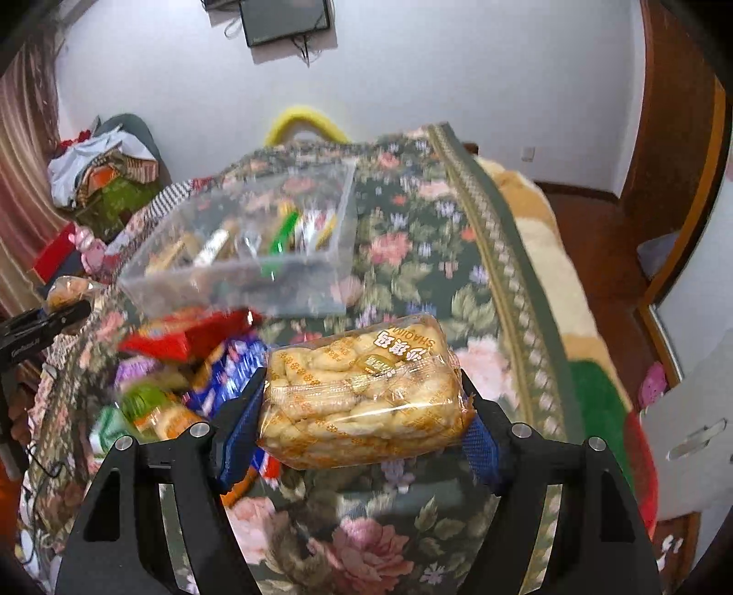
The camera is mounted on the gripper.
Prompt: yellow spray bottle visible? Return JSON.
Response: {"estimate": false}

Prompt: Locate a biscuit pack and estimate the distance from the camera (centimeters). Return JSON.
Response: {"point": [362, 394], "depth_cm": 8.7}

